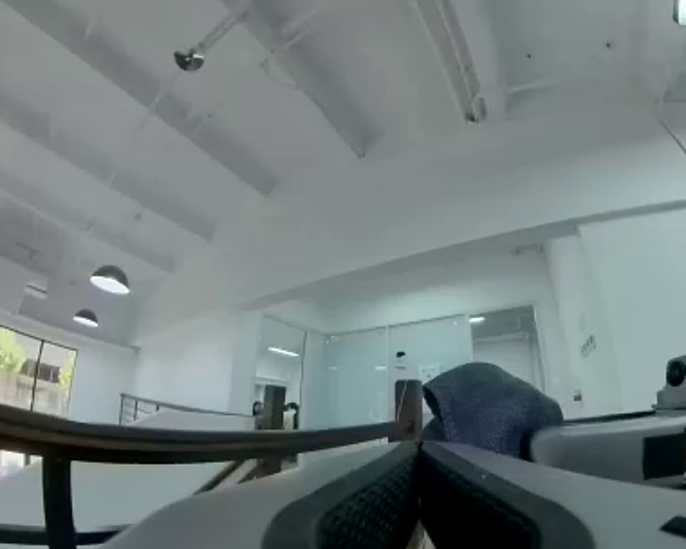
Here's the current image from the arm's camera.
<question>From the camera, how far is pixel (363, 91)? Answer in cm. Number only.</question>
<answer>283.6</answer>
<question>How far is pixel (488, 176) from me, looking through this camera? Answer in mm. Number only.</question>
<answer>2285</answer>
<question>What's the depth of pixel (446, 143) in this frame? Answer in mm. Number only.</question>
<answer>2809</answer>
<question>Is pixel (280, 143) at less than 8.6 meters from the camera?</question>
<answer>yes</answer>
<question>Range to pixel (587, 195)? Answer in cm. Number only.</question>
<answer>161.4</answer>
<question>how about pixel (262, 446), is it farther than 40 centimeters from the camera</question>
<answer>yes</answer>
